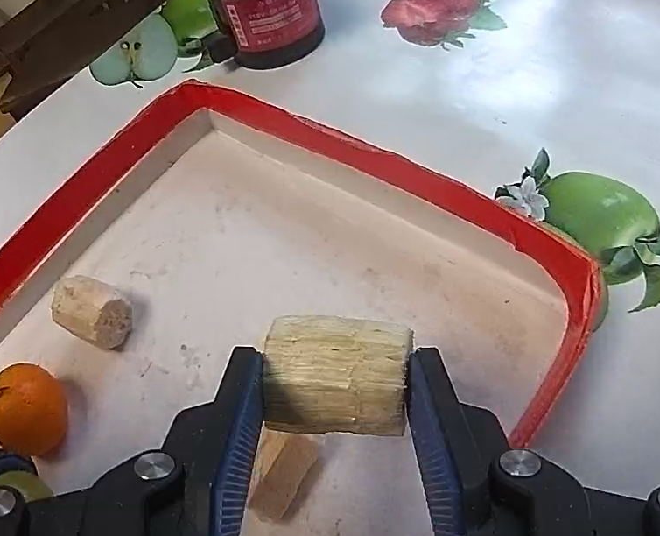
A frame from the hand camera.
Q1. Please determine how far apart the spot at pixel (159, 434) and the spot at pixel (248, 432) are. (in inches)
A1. 3.5 in

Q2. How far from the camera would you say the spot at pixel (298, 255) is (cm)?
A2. 20.6 cm

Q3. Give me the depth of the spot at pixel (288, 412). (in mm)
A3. 124 mm

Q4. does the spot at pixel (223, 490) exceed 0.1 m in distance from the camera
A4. no

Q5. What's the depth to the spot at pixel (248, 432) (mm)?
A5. 103 mm

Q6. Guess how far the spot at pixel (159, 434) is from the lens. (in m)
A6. 0.178 m

